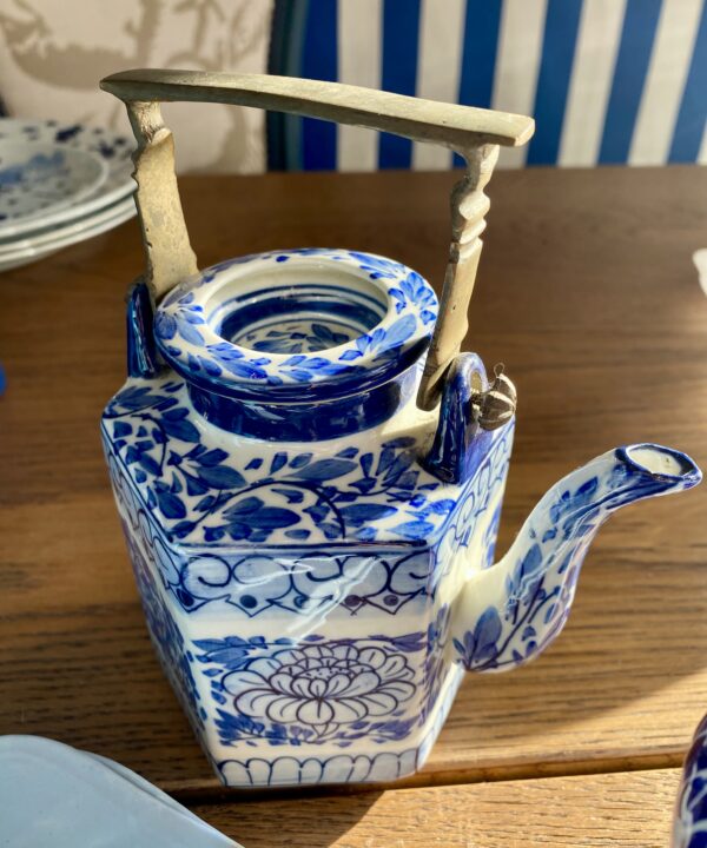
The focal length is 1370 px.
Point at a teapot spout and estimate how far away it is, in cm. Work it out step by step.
Location: (555, 555)
Endpoints: (458, 661), (656, 446)
Size in pixels = √((656 − 458)² + (661 − 446)²) = 292 px
Physical size ≈ 9.7 cm
Distance = focal length × physical size / size in pixels = 1370 × 9.7 / 292 = 45.5 cm
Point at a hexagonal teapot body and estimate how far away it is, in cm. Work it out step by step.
Location: (299, 554)
Endpoints: (257, 262), (342, 780)
Size in pixels = √((342 − 257)² + (780 − 262)²) = 525 px
Physical size ≈ 17.2 cm
Distance = focal length × physical size / size in pixels = 1370 × 17.2 / 525 = 44.9 cm
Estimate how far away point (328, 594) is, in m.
0.434
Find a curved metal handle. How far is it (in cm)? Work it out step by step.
Location: (337, 108)
Endpoints: (100, 84), (486, 200)
Size in pixels = √((486 − 100)² + (200 − 84)²) = 403 px
Physical size ≈ 12.6 cm
Distance = focal length × physical size / size in pixels = 1370 × 12.6 / 403 = 42.8 cm
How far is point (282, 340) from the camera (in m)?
0.478
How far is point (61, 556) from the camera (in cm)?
57.6
